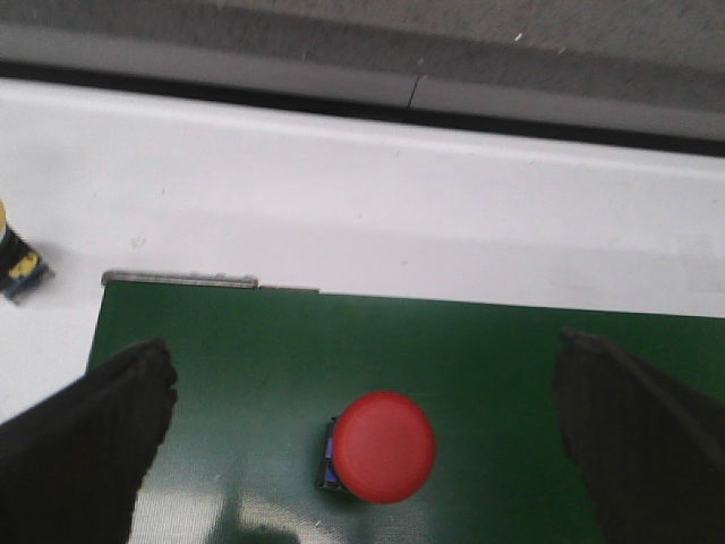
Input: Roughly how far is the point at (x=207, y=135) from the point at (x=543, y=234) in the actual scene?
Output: 25.6 cm
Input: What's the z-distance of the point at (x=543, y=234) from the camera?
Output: 40.8 cm
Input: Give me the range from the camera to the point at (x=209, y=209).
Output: 38.2 cm
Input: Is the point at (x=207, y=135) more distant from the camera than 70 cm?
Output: no
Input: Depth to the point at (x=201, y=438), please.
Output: 26.0 cm
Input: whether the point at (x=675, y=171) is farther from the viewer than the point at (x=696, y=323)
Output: yes
